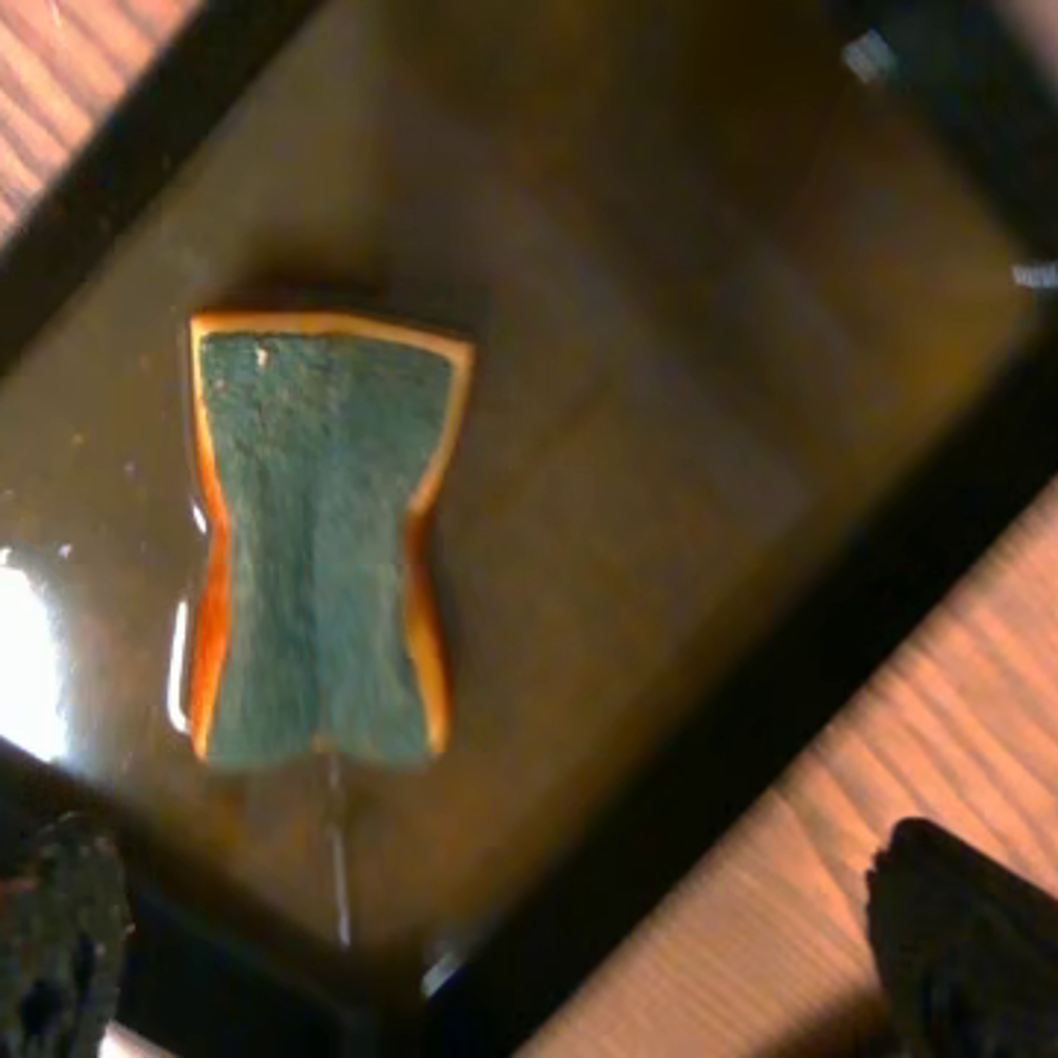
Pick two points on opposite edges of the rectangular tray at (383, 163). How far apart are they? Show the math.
Real span ≈ 18.7 cm
Opposite edges: (79, 157), (766, 786)
Span in pixels = sqrt((766 - 79)^2 + (786 - 157)^2) = 931 px
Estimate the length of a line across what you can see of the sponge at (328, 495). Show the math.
Real span ≈ 9.0 cm
Opposite edges: (327, 751), (330, 316)
Span in pixels = sqrt((330 - 327)^2 + (751 - 316)^2) = 435 px
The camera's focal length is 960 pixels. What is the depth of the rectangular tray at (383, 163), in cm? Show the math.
Distance = focal length * real span / span in pixels = 960 * 18.7 / 931 = 19.3 cm
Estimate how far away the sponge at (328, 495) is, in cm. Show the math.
Distance = focal length * real span / span in pixels = 960 * 9.0 / 435 = 19.9 cm
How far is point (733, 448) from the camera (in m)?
0.23
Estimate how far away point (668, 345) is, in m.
0.22
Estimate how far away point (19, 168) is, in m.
0.19
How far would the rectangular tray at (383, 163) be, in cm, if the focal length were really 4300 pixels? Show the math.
Distance = focal length * real span / span in pixels = 4300 * 18.7 / 931 = 86.4 cm
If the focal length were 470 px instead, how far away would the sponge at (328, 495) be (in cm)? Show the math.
Distance = focal length * real span / span in pixels = 470 * 9.0 / 435 = 9.7 cm
